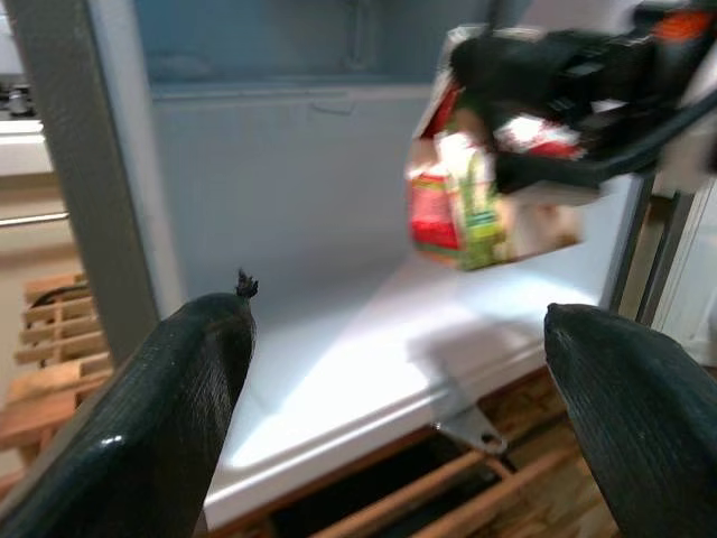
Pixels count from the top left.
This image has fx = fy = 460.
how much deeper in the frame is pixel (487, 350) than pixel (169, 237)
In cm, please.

17.7

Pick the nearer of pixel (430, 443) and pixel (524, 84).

pixel (524, 84)

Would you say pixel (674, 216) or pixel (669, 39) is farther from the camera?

pixel (674, 216)

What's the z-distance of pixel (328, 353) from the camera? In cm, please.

35.0

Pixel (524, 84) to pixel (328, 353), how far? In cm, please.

23.8

